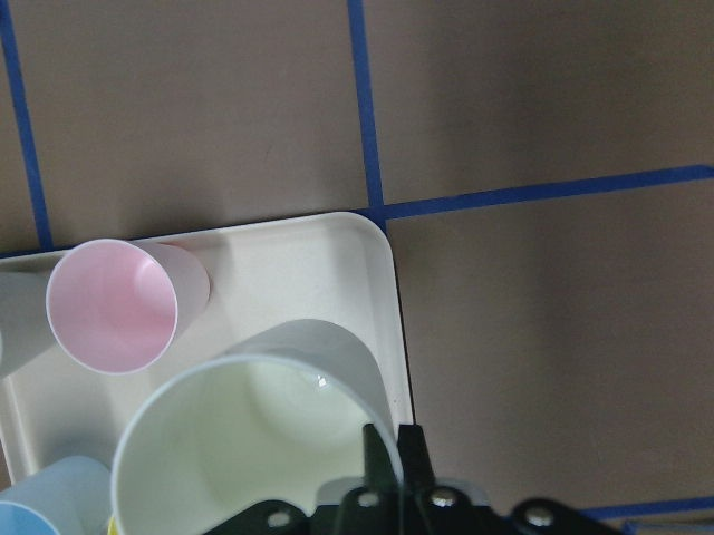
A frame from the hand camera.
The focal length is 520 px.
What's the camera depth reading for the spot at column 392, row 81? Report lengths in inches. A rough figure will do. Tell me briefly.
Roughly 14 in from the viewpoint.
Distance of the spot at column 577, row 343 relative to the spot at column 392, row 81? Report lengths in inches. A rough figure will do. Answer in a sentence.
It comes to 9 in.
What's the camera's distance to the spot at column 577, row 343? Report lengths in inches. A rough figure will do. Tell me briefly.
Roughly 14 in from the viewpoint.
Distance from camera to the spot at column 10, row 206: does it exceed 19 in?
nope
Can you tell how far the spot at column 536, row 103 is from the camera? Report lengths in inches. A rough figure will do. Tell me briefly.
About 13 in from the camera.
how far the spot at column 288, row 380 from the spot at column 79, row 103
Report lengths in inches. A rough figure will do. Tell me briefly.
Straight line: 11 in.
